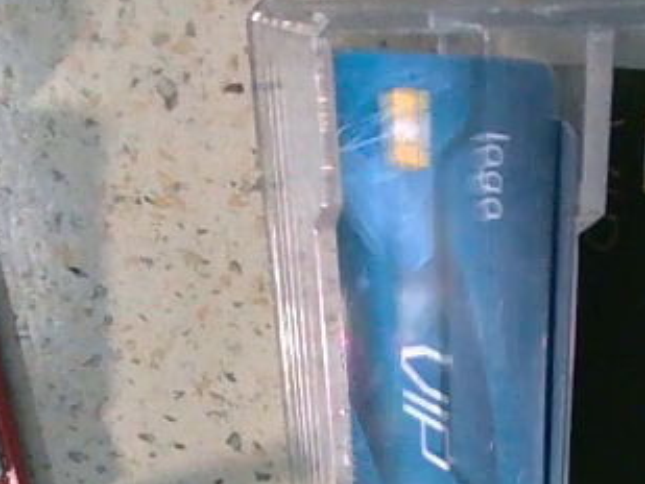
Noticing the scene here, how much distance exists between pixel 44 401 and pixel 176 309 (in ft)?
0.119

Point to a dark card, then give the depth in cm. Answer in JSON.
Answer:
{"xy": [639, 353], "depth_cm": 10.7}

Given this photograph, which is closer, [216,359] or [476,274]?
[476,274]

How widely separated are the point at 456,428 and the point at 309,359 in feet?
0.149

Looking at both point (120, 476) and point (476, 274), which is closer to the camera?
point (476, 274)

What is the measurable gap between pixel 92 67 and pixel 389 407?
7.9cm

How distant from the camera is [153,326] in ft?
0.543

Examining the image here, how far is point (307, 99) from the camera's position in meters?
0.146

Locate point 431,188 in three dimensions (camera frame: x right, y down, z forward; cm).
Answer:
(1.6, -0.7, 11.6)

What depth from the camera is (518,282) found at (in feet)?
0.352

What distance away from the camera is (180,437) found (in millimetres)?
172

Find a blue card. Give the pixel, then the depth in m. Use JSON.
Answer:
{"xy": [441, 330], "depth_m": 0.121}

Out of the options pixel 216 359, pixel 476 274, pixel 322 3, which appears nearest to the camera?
pixel 476 274

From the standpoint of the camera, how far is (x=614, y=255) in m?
0.106

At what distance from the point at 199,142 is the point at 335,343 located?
0.148 ft

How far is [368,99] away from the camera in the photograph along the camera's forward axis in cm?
12.1

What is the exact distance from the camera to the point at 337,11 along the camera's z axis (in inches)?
5.52

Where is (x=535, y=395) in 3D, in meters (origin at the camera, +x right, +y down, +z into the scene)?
(0.030, 0.021, 0.110)

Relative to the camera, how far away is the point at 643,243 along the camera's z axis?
0.340 ft
